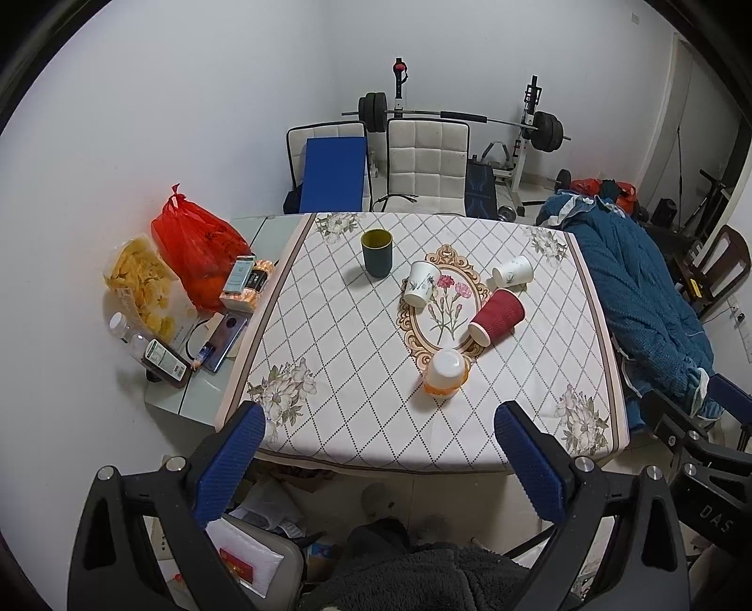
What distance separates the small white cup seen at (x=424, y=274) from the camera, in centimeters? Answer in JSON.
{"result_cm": 60}

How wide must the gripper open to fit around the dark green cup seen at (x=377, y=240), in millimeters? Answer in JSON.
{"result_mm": 63}

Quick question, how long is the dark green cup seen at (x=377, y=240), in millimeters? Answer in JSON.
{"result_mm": 113}

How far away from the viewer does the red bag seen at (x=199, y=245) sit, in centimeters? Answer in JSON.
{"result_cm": 59}

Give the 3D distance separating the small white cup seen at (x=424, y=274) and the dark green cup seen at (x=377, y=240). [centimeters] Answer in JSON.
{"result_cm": 14}

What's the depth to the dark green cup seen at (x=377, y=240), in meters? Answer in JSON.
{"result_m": 0.64}

